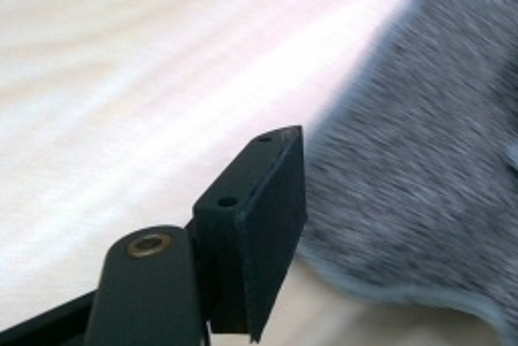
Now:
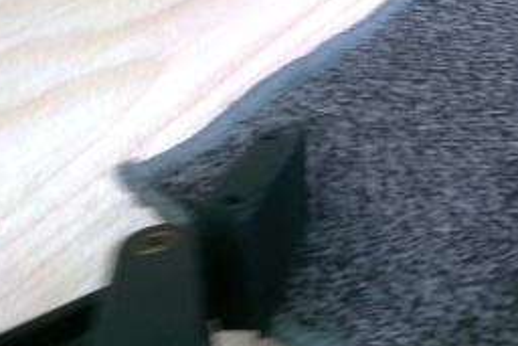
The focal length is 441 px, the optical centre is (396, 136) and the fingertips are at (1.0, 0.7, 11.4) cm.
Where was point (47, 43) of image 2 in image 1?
[12, 50]
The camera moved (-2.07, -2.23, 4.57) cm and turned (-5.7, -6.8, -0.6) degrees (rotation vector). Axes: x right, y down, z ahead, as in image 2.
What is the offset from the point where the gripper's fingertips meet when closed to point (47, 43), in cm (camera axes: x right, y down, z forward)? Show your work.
Same point in image 1: (12, 50)
Lens distortion: small
Without the rotation = (12, 50) rotated by (5.7, 6.8, 0.6) degrees = (89, 10)
Parallax in x = 89 − 47 = 42 px
Pixels from centre = 89 − 396 = -307 px
Depth = (focal length × move right − pixels from centre × move ahead) ÷ parallax = (441 × (-2.07) − (-307) × 4.57) ÷ 42 = (-912.87 − (-1402.99)) ÷ 42 = 490.12 ÷ 42 = 11.7 cm
Right of the camera = (x − centre x) × depth ÷ focal length = (47 − 396) × 11.7 ÷ 441 = -9.3 cm
Down from the camera = (y − centre y) × depth ÷ focal length = (43 − 136) × 11.7 ÷ 441 = -2.5 cm
Offset = (right, down, depth) − fingertips = (-9.3, -2.5, 11.7) − (1.0, 0.7, 11.4) = (-10.3, -3.2, 0.3) cm
Is that point where the fingertips would close? no
